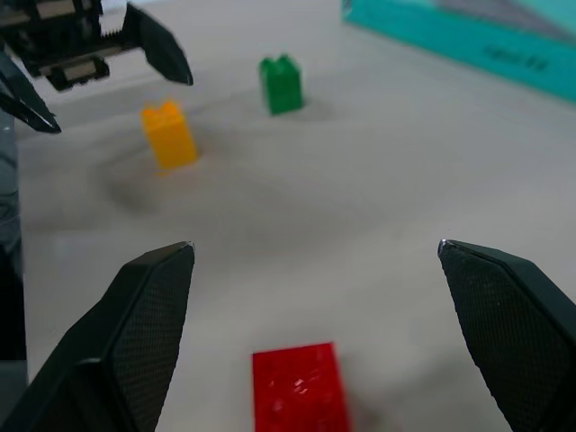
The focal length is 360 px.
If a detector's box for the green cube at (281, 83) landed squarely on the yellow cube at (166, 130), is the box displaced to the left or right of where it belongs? left
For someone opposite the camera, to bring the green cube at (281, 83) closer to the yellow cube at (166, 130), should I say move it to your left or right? right
